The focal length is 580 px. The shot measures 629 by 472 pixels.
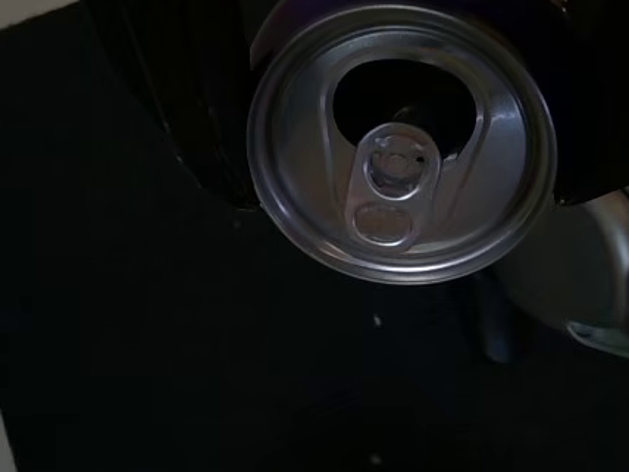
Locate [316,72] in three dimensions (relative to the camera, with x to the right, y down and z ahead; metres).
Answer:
(0.000, -0.023, 0.084)

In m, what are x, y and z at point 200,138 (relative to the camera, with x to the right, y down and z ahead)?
(-0.015, -0.013, 0.081)

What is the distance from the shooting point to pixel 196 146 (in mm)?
83

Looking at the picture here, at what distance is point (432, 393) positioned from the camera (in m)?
0.563

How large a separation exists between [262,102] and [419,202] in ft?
0.090

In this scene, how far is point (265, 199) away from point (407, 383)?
50.7cm

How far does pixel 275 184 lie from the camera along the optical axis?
95 millimetres

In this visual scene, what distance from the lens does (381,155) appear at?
0.083m

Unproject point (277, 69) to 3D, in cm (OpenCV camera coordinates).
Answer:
(-0.5, -2.3, 8.4)

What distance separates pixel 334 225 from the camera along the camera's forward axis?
99 mm

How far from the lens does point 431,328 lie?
1.889ft

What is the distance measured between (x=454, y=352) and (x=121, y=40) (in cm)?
54.3

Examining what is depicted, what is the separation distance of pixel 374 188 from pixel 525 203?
2.5 centimetres

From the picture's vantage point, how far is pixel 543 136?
0.268ft

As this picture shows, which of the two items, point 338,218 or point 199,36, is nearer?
point 199,36

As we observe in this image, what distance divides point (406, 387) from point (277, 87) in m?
0.521

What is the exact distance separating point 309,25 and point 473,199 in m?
0.036

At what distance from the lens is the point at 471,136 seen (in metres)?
0.087

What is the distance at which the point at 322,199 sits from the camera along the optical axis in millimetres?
96
